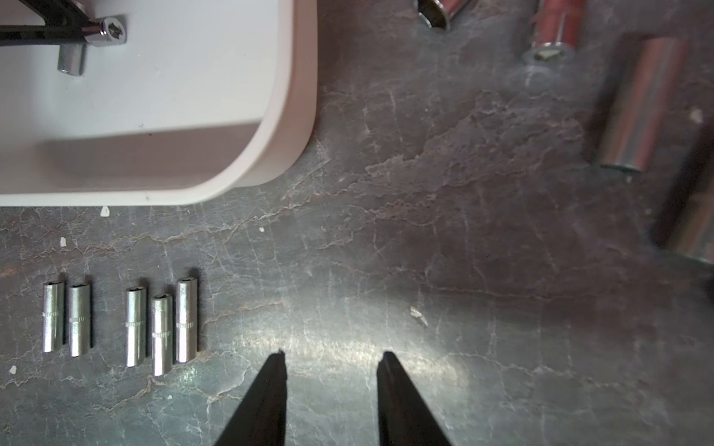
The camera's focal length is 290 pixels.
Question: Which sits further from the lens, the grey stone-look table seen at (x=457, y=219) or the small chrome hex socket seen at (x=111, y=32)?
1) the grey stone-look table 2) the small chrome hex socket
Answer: 2)

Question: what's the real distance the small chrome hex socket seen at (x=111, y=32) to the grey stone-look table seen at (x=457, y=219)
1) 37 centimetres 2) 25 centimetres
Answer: 2)

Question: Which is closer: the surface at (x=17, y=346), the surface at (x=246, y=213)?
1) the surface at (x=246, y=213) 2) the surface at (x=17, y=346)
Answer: 1)

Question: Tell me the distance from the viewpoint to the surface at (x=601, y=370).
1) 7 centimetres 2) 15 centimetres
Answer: 2)

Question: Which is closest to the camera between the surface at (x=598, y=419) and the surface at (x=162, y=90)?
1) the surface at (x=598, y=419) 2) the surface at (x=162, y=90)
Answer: 1)

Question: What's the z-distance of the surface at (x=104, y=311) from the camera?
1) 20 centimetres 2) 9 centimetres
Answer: 1)

